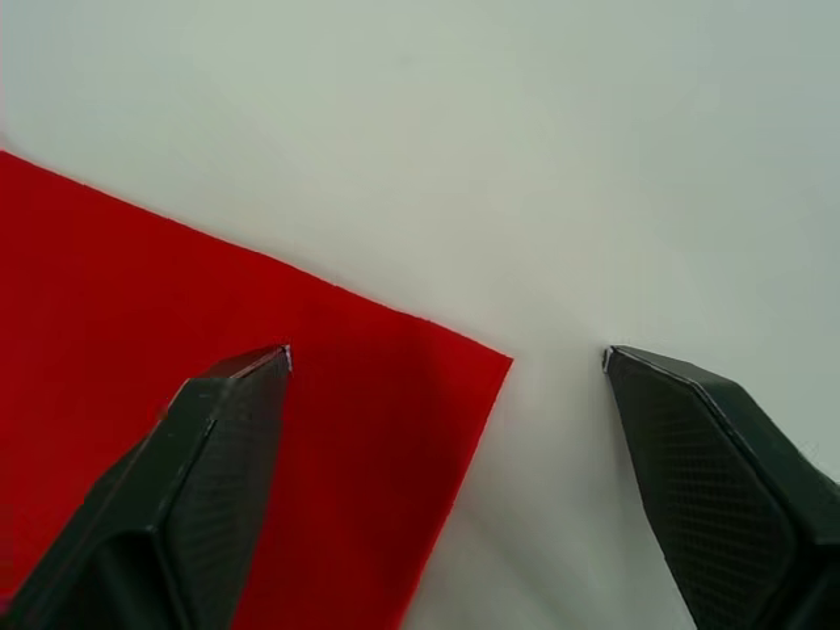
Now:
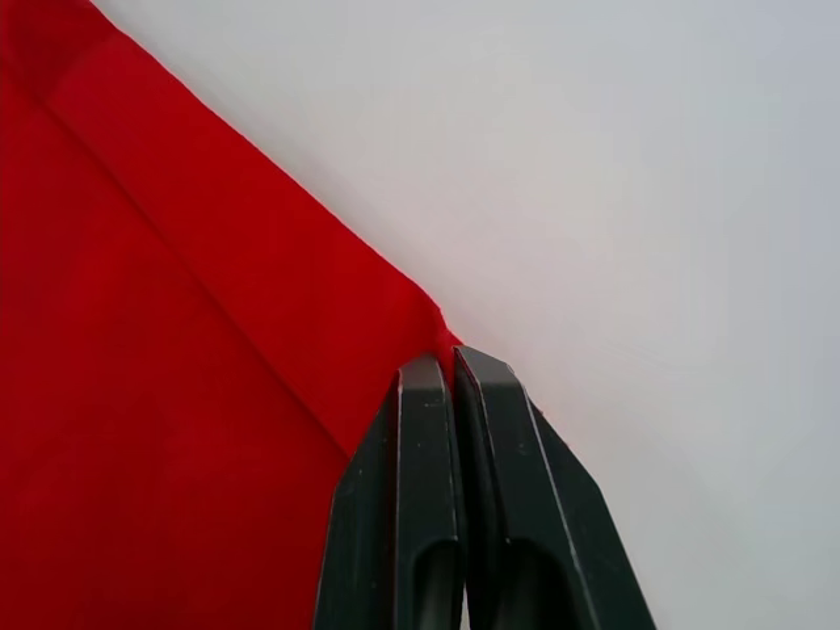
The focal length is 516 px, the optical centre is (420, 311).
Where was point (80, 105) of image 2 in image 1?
out of view
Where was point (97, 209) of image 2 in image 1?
out of view
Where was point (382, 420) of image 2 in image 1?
on the gripper
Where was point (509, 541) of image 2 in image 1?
on the gripper
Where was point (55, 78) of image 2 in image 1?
out of view
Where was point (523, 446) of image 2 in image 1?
on the gripper
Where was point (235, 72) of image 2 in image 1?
out of view
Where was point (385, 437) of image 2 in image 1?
on the gripper
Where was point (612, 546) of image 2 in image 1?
on the gripper
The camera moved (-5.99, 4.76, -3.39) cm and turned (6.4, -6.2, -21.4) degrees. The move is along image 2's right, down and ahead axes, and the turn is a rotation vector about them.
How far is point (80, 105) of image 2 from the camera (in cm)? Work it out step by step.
Same point in image 1: out of view, so can't triangulate
Depth by eye ~ 16.6 cm
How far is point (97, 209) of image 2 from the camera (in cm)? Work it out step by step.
Same point in image 1: out of view, so can't triangulate
Depth by eye ~ 15.6 cm
